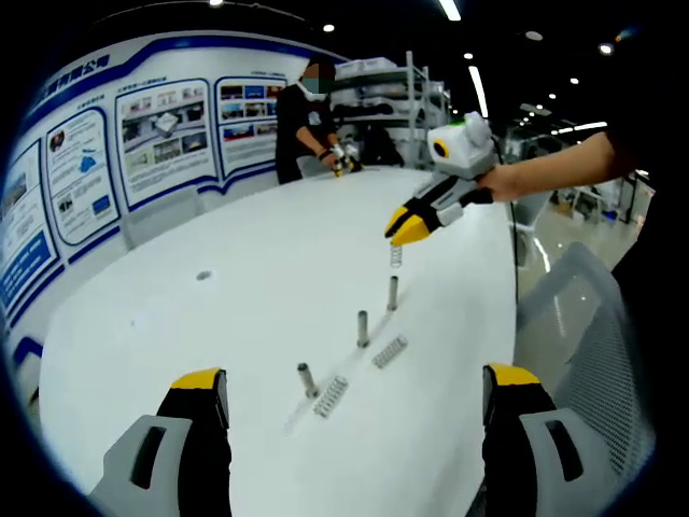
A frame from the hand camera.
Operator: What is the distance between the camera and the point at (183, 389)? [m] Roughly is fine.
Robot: 0.07 m.
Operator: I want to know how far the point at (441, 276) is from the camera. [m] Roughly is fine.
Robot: 0.42 m.
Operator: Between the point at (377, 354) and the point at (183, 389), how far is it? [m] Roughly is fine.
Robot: 0.24 m.
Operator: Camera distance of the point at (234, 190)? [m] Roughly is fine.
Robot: 2.10 m.
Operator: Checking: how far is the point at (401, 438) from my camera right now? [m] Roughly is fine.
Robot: 0.18 m.
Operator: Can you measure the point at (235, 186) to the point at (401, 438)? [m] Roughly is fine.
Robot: 2.50 m.
